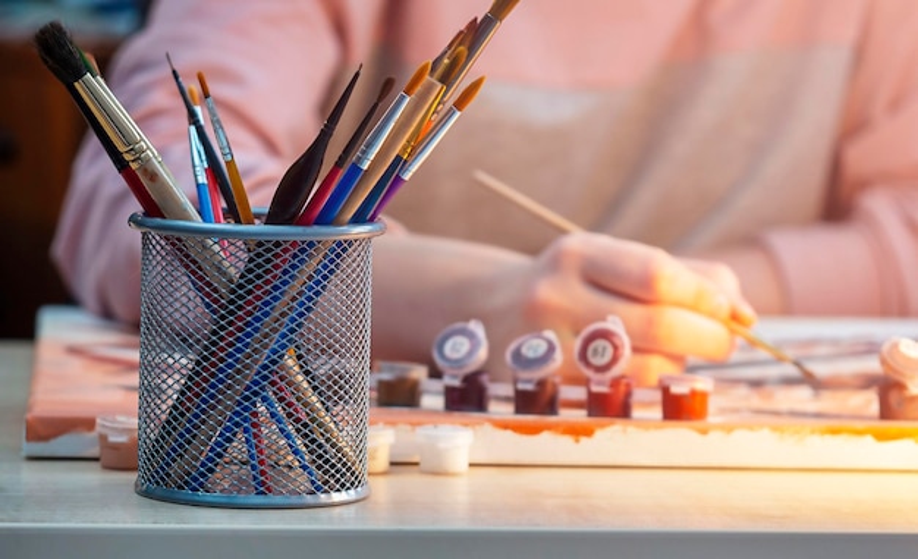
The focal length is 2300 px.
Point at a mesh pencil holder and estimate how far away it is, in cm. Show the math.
Position in the image: (252, 364)
Edge pixels: (252, 505), (255, 226)
Span in pixels = √((255 - 252)² + (505 - 226)²) = 279 px
Actual span ≈ 9.7 cm
Distance = focal length × actual span / span in pixels = 2300 × 9.7 / 279 = 80.0 cm
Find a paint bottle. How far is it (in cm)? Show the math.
Position in the image: (604, 367)
Edge pixels: (600, 322), (610, 415)
Span in pixels = √((610 - 600)² + (415 - 322)²) = 94 px
Actual span ≈ 3.7 cm
Distance = focal length × actual span / span in pixels = 2300 × 3.7 / 94 = 90.5 cm
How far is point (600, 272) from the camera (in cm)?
98.3
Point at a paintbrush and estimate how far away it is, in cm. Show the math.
Position in the image: (575, 229)
Edge pixels: (475, 170), (819, 379)
Span in pixels = √((819 - 475)² + (379 - 170)²) = 403 px
Actual span ≈ 18.0 cm
Distance = focal length × actual span / span in pixels = 2300 × 18.0 / 403 = 102.7 cm
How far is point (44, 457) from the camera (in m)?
0.868
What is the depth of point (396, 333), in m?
1.048
